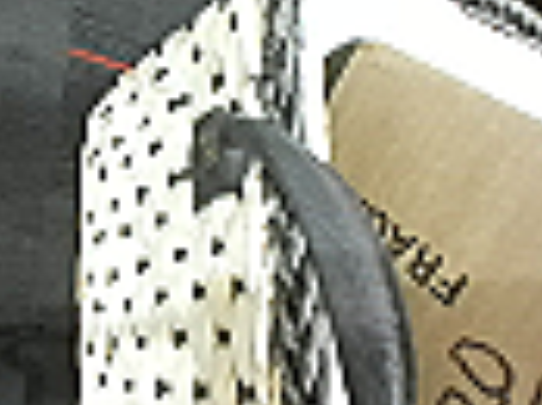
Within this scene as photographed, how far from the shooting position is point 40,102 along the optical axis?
82.9cm

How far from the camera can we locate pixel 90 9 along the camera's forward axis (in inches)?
35.11

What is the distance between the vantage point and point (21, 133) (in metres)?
0.81

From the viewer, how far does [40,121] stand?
0.83 metres

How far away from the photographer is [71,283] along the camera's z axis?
2.770 ft

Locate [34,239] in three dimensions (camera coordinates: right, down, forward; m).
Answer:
(-0.352, 0.056, 0.810)

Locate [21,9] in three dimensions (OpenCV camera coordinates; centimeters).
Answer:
(-37.7, -29.2, 81.7)

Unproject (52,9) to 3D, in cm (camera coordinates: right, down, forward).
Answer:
(-34.1, -30.2, 84.9)

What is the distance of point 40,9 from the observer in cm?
83.6

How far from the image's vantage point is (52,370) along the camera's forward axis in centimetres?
59.8

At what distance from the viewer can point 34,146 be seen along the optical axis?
81.7 centimetres

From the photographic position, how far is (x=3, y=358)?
54.1 cm
